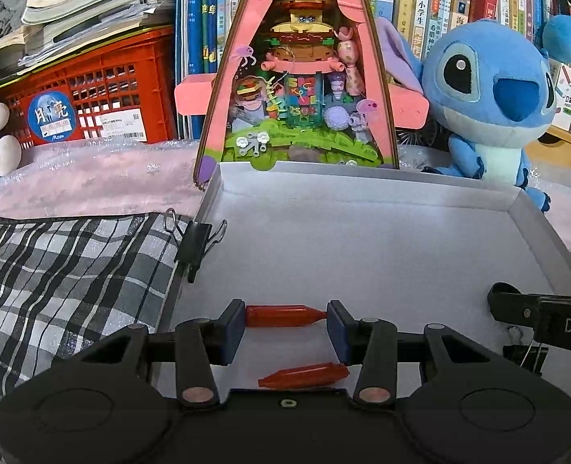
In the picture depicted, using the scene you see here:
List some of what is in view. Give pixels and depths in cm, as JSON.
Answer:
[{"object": "shallow white cardboard tray", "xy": [371, 190], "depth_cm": 23.7}]

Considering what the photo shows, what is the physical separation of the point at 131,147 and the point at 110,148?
0.029 m

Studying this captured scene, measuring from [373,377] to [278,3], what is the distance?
0.221m

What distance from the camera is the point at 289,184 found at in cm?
23.7

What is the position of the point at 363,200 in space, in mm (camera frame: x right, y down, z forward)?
(64, -26, 240)

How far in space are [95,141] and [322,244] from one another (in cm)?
30.5

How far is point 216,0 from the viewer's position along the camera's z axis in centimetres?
23.0

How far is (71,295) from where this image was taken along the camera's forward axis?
16.2 centimetres

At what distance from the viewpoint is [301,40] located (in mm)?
190

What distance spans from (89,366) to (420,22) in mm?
400

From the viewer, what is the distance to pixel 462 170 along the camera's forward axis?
24.7 centimetres

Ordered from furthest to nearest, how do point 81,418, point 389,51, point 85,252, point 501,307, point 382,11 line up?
point 382,11 > point 389,51 > point 85,252 > point 501,307 > point 81,418

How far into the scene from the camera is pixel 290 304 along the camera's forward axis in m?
0.173

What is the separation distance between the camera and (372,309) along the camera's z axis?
172mm

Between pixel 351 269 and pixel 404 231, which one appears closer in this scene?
pixel 351 269

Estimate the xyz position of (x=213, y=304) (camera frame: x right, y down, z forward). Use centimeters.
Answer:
(-4.2, 4.2, 16.8)

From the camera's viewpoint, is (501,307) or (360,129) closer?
(501,307)

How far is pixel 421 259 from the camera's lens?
19.9cm
